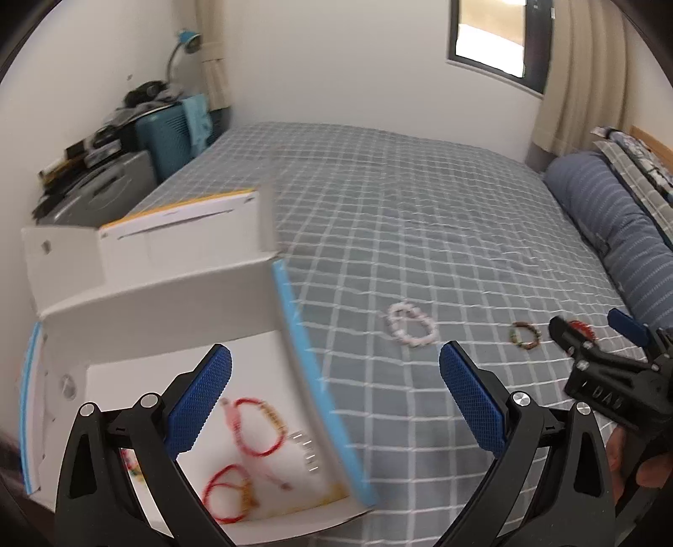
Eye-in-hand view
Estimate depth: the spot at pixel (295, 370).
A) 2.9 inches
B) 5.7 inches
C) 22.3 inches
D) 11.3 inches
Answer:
D
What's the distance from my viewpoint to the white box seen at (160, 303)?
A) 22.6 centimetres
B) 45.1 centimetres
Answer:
A
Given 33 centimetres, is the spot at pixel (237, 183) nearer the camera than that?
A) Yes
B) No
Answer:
B
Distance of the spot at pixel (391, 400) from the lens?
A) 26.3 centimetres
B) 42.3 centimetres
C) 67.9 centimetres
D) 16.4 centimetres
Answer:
A
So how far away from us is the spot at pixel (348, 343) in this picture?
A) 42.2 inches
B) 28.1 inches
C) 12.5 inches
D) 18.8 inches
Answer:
C
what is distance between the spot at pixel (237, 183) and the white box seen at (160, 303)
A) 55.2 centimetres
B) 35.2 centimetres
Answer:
A
